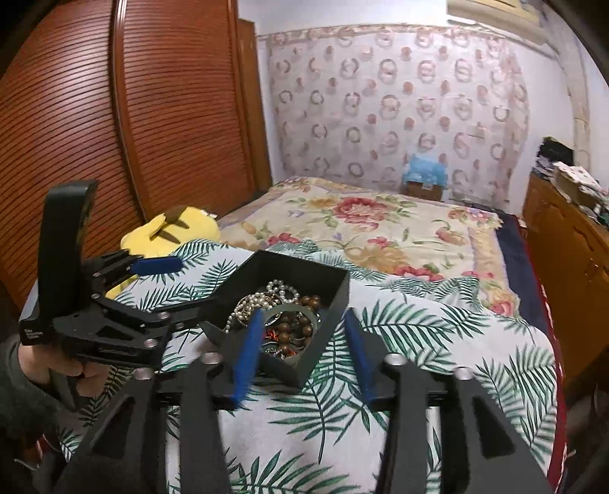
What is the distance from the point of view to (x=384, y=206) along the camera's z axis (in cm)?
113.6

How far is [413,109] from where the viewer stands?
144.2 cm

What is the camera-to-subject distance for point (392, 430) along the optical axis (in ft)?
0.154

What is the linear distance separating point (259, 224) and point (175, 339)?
2.620 feet

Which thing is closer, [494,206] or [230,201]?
[230,201]

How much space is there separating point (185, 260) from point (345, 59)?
6.563ft

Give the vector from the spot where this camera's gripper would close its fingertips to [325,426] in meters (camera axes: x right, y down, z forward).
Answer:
(0.019, 0.116, 0.040)

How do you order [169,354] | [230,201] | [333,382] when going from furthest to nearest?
1. [230,201]
2. [169,354]
3. [333,382]

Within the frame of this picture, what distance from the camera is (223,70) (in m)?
0.884

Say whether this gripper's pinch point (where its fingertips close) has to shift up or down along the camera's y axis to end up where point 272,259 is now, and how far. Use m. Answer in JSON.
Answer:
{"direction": "up", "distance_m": 0.032}

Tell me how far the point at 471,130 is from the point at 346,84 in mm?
1083

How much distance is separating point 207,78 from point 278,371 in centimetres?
124.6

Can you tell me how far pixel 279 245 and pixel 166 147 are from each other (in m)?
0.646

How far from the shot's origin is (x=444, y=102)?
4.193 ft

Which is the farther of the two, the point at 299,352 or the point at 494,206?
the point at 494,206

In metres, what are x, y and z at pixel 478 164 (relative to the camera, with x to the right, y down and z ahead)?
(1.403, -0.740, 1.383)

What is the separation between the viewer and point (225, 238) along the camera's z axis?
34.83 inches

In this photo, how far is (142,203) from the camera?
755mm

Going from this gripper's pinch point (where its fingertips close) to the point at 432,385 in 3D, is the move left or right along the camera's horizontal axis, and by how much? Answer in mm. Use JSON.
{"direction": "right", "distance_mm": 43}

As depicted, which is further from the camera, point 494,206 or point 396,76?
point 494,206

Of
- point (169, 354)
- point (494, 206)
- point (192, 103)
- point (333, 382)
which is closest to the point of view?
point (333, 382)

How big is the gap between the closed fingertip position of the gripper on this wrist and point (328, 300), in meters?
0.155

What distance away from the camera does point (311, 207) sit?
118.1cm

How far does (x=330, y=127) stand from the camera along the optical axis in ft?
5.999

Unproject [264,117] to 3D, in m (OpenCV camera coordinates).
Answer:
(-0.370, -1.310, 1.919)

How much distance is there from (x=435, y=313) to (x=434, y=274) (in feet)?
1.704

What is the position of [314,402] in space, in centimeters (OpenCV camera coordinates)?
(1.1, 13.7, 19.0)
